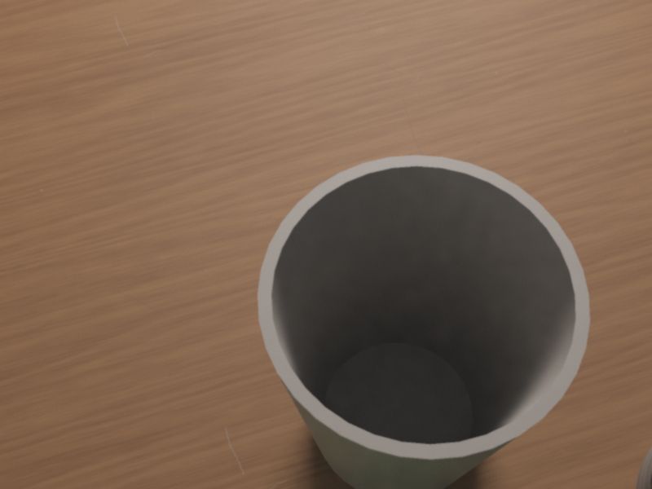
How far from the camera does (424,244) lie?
0.24m

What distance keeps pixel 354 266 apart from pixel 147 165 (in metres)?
0.11

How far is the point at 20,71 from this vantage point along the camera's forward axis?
1.119 ft

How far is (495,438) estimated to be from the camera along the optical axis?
188 mm

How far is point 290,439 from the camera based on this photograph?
27.8 cm

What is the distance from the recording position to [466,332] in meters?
0.27

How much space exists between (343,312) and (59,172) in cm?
12.1

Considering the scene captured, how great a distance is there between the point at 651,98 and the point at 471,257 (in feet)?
0.44

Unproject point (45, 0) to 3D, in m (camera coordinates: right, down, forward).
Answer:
(-0.107, -0.093, 0.357)

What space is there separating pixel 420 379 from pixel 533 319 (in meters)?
0.06

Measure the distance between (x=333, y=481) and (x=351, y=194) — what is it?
9.6 centimetres

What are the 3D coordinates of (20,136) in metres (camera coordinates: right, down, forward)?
(-0.107, -0.038, 0.328)

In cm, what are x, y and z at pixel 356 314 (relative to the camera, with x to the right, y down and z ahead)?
(0.9, 2.0, 26.7)

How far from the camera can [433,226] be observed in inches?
9.29

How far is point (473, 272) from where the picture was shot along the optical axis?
0.24 meters

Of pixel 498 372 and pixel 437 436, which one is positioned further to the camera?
pixel 437 436

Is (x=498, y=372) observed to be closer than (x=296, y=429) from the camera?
Yes

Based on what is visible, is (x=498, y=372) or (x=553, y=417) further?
(x=553, y=417)

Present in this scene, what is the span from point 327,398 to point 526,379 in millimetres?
73

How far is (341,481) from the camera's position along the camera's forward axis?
272 mm

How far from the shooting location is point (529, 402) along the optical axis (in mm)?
208
